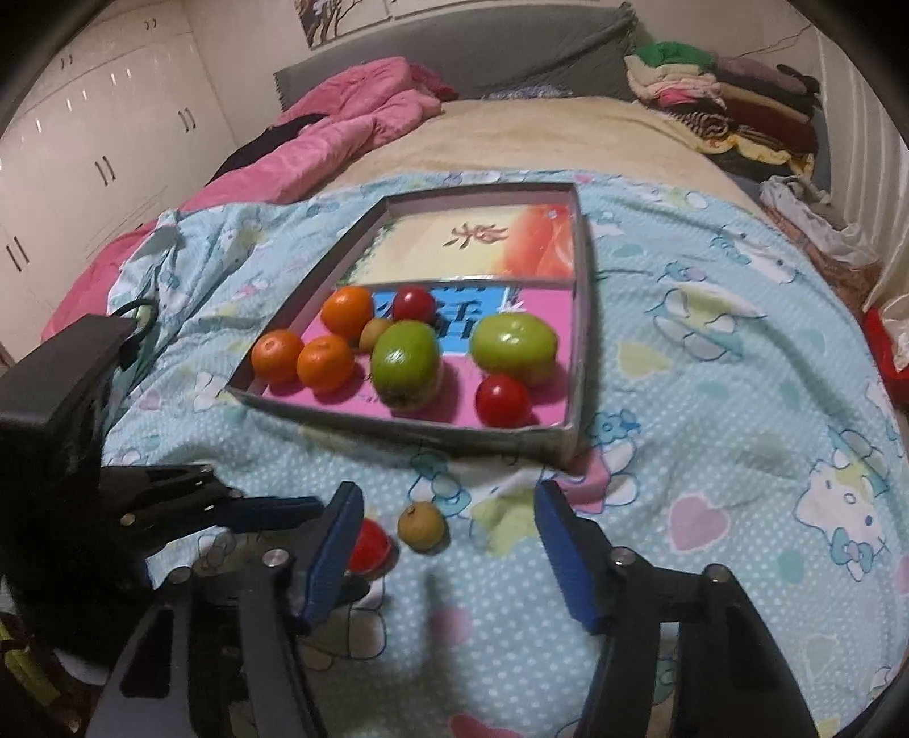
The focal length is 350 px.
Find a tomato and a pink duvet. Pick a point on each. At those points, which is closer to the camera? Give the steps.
Tomato: pixel (500, 401), depth ≈ 15.7 cm
Pink duvet: pixel (374, 103), depth ≈ 104.2 cm
Depths: 15.7 < 104.2
Closer to the camera: tomato
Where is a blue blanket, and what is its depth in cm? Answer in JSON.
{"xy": [743, 436], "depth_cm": 13.9}
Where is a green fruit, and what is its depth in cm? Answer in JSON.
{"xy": [516, 344], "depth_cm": 16.5}
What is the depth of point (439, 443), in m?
0.168
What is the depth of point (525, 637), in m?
0.118
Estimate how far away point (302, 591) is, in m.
0.069
